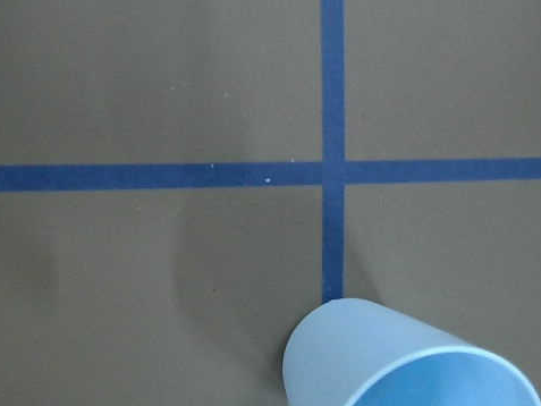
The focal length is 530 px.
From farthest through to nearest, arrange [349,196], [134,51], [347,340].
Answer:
[349,196] → [134,51] → [347,340]

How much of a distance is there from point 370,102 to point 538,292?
4.76 inches

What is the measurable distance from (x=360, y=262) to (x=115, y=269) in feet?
0.33

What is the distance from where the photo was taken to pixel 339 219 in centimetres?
22.0

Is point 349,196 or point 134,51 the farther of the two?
point 349,196

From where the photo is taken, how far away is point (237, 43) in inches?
7.98

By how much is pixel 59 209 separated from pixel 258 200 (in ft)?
0.25

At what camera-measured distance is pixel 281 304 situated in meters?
0.22

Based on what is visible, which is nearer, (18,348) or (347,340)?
(347,340)

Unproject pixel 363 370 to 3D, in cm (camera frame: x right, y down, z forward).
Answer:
(2.6, 4.7, 14.9)

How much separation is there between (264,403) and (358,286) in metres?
0.06

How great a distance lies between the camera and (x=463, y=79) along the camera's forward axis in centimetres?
22.3

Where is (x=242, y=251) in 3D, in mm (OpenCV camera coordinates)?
(-11, 20, 214)

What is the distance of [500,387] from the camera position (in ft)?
0.57

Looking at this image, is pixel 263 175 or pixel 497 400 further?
pixel 263 175

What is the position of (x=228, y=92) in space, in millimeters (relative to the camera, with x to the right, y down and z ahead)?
(-16, -43, 205)

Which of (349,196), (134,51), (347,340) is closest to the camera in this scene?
(347,340)

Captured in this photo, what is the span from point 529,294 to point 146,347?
0.17 metres

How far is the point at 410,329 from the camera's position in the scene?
0.17m

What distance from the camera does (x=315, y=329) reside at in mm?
198

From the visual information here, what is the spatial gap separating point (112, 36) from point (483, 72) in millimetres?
153

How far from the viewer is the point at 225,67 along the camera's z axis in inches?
7.99

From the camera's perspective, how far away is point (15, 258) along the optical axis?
19.8cm
